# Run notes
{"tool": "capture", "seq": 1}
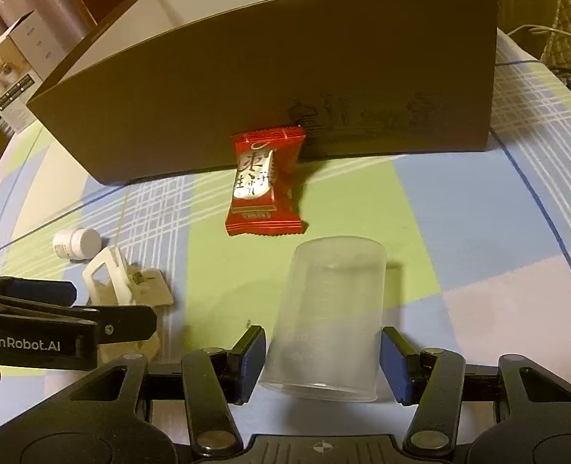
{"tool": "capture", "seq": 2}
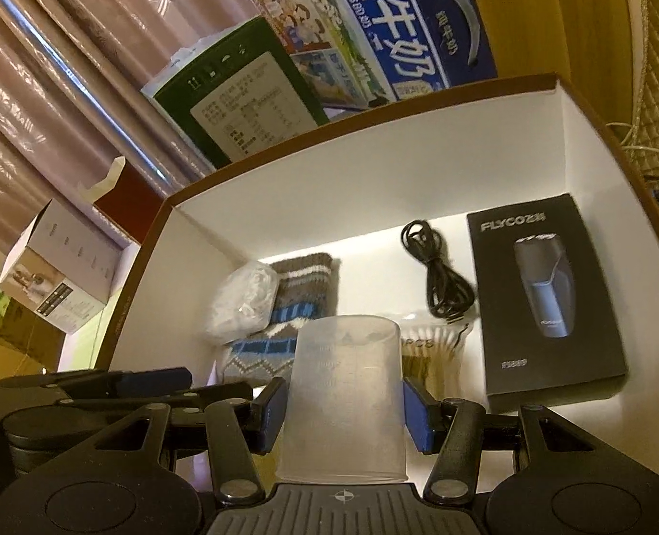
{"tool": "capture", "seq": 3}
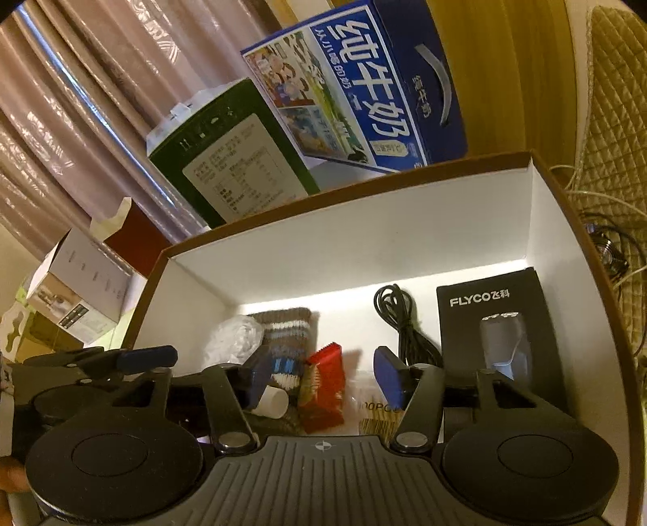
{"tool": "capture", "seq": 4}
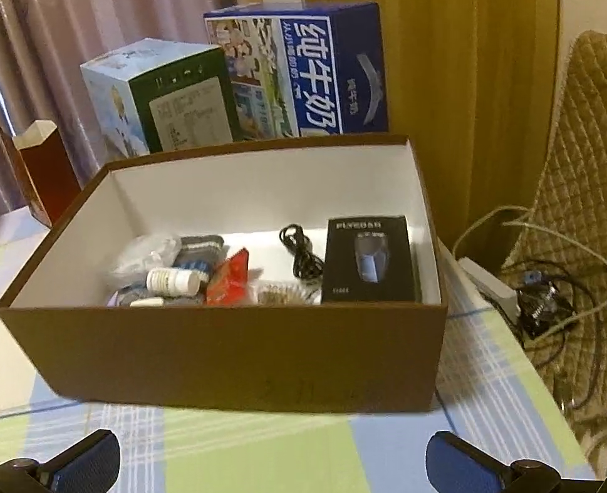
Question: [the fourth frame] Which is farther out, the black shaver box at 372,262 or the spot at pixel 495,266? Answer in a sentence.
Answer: Of the two, the black shaver box at 372,262 and the spot at pixel 495,266, the farther is the spot at pixel 495,266.

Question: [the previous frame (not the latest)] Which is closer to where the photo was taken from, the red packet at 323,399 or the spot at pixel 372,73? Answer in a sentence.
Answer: Looking at the red packet at 323,399 and the spot at pixel 372,73, what sits nearer the lens is the red packet at 323,399.

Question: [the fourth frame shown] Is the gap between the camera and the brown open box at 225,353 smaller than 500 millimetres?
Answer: Yes

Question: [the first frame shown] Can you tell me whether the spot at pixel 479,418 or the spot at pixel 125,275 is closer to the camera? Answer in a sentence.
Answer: Looking at the spot at pixel 479,418 and the spot at pixel 125,275, the camera sits closer to the spot at pixel 479,418.

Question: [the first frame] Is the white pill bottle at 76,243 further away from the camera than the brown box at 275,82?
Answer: Yes

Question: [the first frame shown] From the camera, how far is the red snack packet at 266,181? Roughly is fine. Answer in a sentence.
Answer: Measured from the camera, the red snack packet at 266,181 is 212 millimetres away.

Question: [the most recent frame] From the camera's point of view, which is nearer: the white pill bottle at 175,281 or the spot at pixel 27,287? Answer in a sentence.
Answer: The white pill bottle at 175,281 and the spot at pixel 27,287 differ in depth, and the closer of them is the spot at pixel 27,287.

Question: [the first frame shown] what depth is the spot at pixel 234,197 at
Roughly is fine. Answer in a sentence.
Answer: The distance from the camera to the spot at pixel 234,197 is 219 millimetres.

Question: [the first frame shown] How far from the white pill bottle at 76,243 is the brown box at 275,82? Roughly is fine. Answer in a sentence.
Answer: The distance from the brown box at 275,82 to the white pill bottle at 76,243 is 201 millimetres.

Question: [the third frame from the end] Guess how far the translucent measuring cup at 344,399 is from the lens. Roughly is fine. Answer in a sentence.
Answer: The z-distance from the camera to the translucent measuring cup at 344,399 is 121 millimetres.

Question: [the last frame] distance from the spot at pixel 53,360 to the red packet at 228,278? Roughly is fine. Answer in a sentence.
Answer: The distance of the spot at pixel 53,360 from the red packet at 228,278 is about 180 millimetres.

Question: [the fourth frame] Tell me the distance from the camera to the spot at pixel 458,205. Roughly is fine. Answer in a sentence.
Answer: Seen from the camera, the spot at pixel 458,205 lies at a depth of 929 millimetres.

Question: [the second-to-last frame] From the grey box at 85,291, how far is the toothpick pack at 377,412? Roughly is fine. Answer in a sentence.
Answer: The estimated distance from the toothpick pack at 377,412 to the grey box at 85,291 is 532 millimetres.

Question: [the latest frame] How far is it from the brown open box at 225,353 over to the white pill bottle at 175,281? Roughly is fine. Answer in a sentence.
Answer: The straight-line distance between the brown open box at 225,353 and the white pill bottle at 175,281 is 144 millimetres.

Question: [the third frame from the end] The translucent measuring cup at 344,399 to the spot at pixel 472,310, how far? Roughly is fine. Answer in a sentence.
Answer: The 3D distance between the translucent measuring cup at 344,399 and the spot at pixel 472,310 comes to 142 millimetres.

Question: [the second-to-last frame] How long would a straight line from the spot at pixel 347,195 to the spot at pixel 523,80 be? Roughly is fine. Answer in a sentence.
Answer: From the spot at pixel 347,195 to the spot at pixel 523,80 it is 519 millimetres.

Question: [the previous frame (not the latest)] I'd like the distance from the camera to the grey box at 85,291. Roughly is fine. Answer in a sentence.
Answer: The estimated depth of the grey box at 85,291 from the camera is 428 millimetres.

